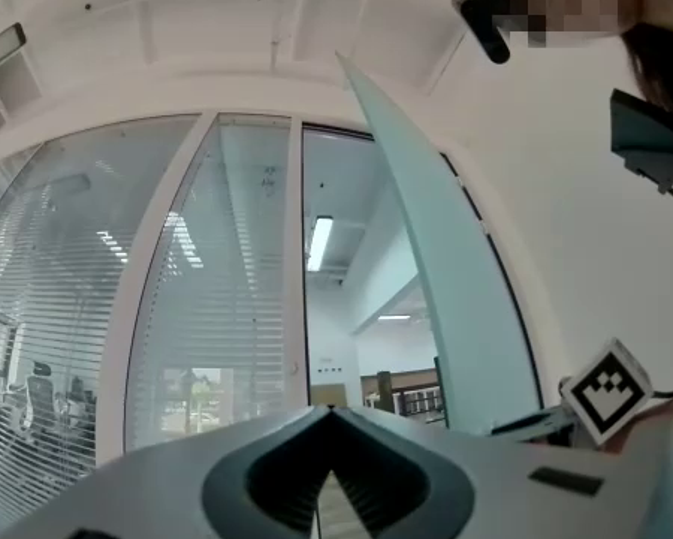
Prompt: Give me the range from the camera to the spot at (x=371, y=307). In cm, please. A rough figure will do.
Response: 336

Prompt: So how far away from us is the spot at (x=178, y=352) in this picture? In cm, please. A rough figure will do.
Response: 45

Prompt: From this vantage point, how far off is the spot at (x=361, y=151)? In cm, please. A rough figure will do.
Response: 255

